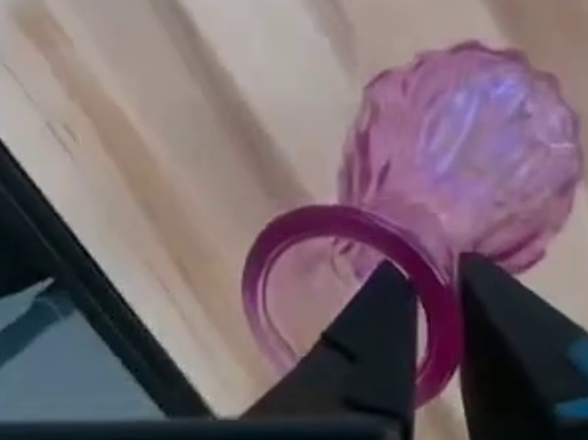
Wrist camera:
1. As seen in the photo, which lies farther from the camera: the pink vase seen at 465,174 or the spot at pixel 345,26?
the spot at pixel 345,26
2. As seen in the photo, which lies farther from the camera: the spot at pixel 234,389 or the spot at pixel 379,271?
the spot at pixel 234,389
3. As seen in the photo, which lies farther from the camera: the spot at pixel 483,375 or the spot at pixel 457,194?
the spot at pixel 457,194
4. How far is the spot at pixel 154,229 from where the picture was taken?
10.3 in
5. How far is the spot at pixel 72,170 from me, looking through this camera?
10.2 in
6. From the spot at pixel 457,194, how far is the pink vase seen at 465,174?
0.2 in
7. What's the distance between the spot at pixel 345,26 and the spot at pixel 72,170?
4.8 in
